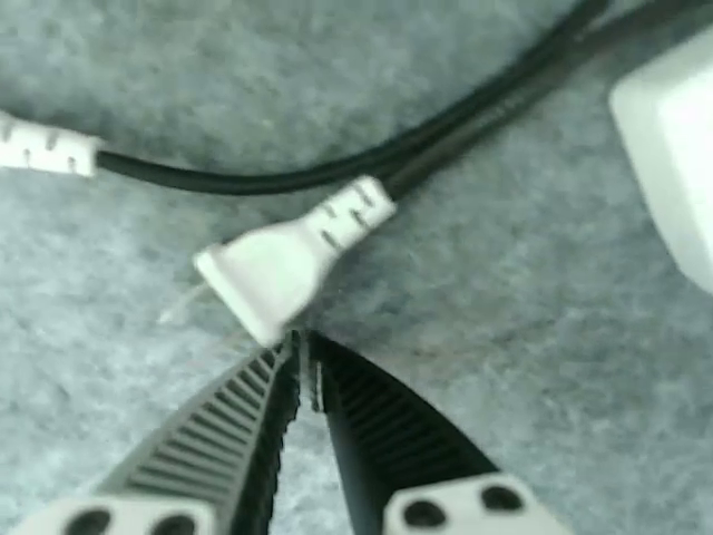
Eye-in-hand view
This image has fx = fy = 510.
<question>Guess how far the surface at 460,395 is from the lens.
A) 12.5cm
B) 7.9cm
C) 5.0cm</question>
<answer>A</answer>
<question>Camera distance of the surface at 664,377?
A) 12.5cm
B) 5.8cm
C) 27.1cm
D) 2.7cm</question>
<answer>A</answer>
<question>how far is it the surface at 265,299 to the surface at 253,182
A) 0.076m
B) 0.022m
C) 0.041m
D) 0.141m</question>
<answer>B</answer>
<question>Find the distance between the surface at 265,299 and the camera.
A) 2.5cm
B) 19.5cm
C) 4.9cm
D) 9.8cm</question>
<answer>D</answer>
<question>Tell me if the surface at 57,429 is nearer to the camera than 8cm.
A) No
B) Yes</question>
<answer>A</answer>
